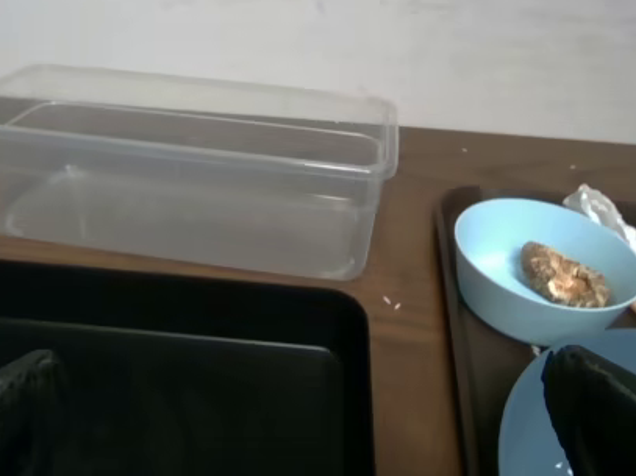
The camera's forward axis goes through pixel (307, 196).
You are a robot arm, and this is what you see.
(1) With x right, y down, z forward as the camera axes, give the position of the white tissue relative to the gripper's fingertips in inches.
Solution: (8.2, -1.2, 10.9)
